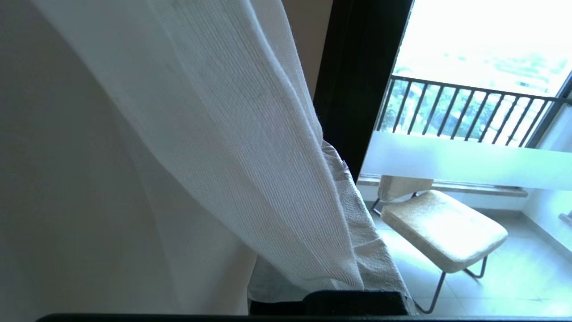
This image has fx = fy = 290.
| the surface at (x=453, y=256) depth estimate | 153 cm |
| the surface at (x=463, y=307) depth | 173 cm |
| distance between the surface at (x=543, y=305) and the surface at (x=403, y=92) | 164 cm |
| d(the surface at (x=463, y=307), the surface at (x=453, y=256)) | 44 cm |
